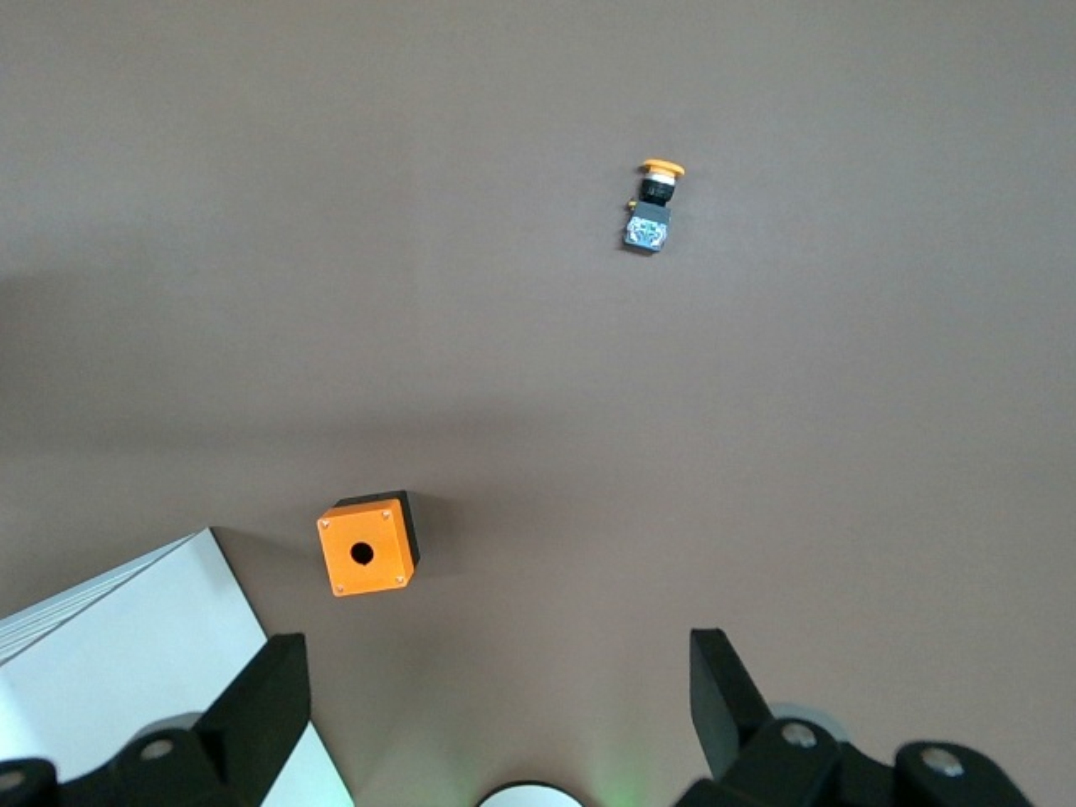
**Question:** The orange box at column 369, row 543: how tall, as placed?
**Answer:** 2.5in

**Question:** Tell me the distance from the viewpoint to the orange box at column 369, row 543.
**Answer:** 23.6in

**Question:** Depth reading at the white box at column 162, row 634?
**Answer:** 21.1in

